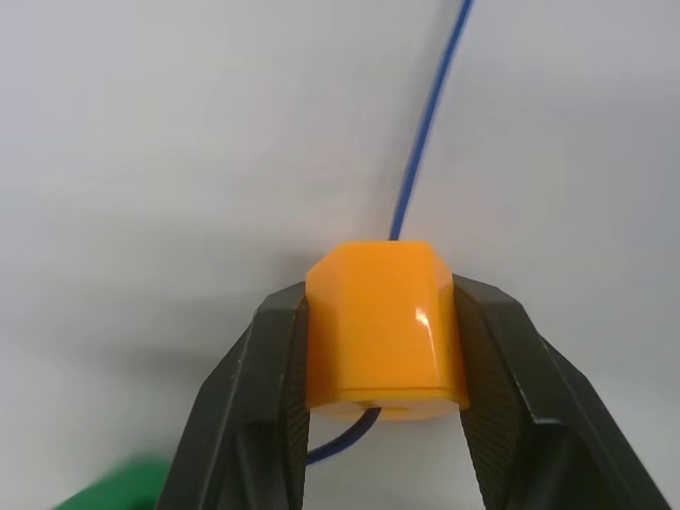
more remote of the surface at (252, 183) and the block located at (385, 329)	The surface at (252, 183).
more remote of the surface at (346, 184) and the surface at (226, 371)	The surface at (346, 184).
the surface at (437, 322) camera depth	8 cm.
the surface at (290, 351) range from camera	7 cm.
